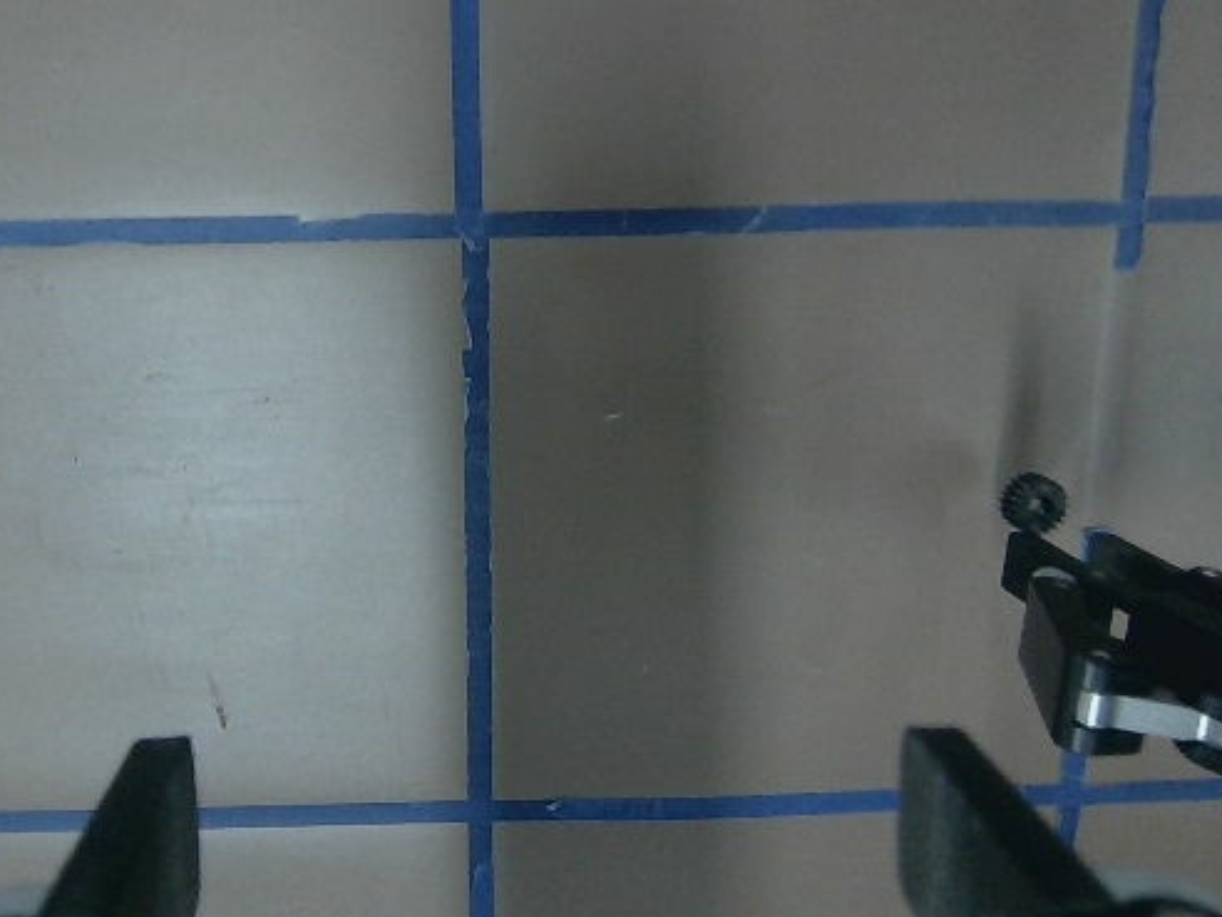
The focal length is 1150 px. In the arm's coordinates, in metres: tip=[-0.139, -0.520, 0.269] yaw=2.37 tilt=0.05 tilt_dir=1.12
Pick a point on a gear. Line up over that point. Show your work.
Gear: at (1031, 498)
Going straight down, the gripper lands at: (477, 376)
Offset right in the image ~ 0.208 m
Offset up in the image ~ -0.050 m
Image right, in the arm's axes = (cos(yaw), sin(yaw)) = (cos(2.37), sin(2.37)) = (-0.717, 0.697)
Image up, in the arm's axes = (-sin(yaw), cos(yaw)) = (-0.697, -0.717)
Move = offset right * image right + offset up * image up = 0.208 * (-0.717, 0.697) + (-0.050) * (-0.697, -0.717) = (-0.114, 0.181) m
Target = tip + move = (-0.139, -0.520) + (-0.114, 0.181) = (-0.253, -0.339) m
Length of the move = sqrt((-0.114)**2 + 0.181**2) = 0.214 m
Lined up before moving (within 0.02 m)? 0.214 >= 0.02, so no
